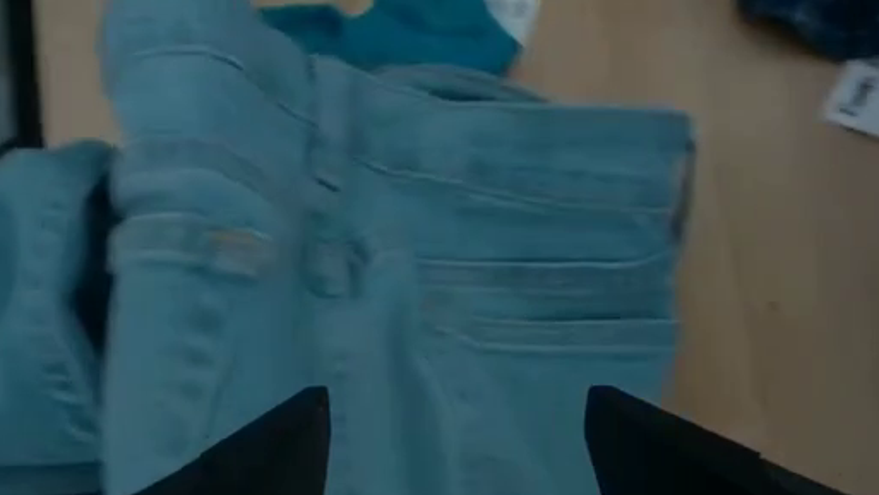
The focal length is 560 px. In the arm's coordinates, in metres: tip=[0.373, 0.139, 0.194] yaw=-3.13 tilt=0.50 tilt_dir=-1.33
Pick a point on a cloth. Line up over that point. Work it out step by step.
Cloth: at (855, 28)
Where the gripper would land: (464, 393)
Offset right in the image ≈ 0.203 m
Offset up in the image ≈ 0.188 m
Image right, in the arm's axes = (cos(yaw), sin(yaw)) = (cos(-3.13), sin(-3.13)) = (-1.000, -0.012)
Image up, in the arm's axes = (-sin(yaw), cos(yaw)) = (0.012, -1.000)
Move = offset right × image right + offset up × image up = 0.203 × (-1.000, -0.012) + 0.188 × (0.012, -1.000) = (-0.201, -0.190) m
New position = tip + move = (0.373, 0.139) + (-0.201, -0.190) = (0.172, -0.051) m
Distance to move = √((-0.201)² + (-0.190)²) = 0.277 m
Already lined up (within 0.02 m)? 0.277 ≥ 0.02, so no
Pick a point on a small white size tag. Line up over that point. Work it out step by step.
Small white size tag: at (878, 93)
Where the gripper would land: (464, 393)
Offset right in the image ≈ 0.223 m
Offset up in the image ≈ 0.159 m
Image right, in the arm's axes = (cos(yaw), sin(yaw)) = (cos(-3.13), sin(-3.13)) = (-1.000, -0.012)
Image up, in the arm's axes = (-sin(yaw), cos(yaw)) = (0.012, -1.000)
Move = offset right × image right + offset up × image up = 0.223 × (-1.000, -0.012) + 0.159 × (0.012, -1.000) = (-0.221, -0.162) m
New position = tip + move = (0.373, 0.139) + (-0.221, -0.162) = (0.152, -0.023) m
Distance to move = √((-0.221)² + (-0.162)²) = 0.274 m
Already lined up (within 0.02 m)? 0.274 ≥ 0.02, so no
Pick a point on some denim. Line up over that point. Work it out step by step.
Denim: at (444, 228)
Where the gripper would land: (464, 393)
Offset right in the image ≈ -0.008 m
Offset up in the image ≈ 0.069 m
Image right, in the arm's axes = (cos(yaw), sin(yaw)) = (cos(-3.13), sin(-3.13)) = (-1.000, -0.012)
Image up, in the arm's axes = (-sin(yaw), cos(yaw)) = (0.012, -1.000)
Move = offset right × image right + offset up × image up = -0.008 × (-1.000, -0.012) + 0.069 × (0.012, -1.000) = (0.009, -0.069) m
New position = tip + move = (0.373, 0.139) + (0.009, -0.069) = (0.382, 0.070) m
Distance to move = √(0.009² + (-0.069)²) = 0.070 m
Already lined up (within 0.02 m)? 0.070 ≥ 0.02, so no
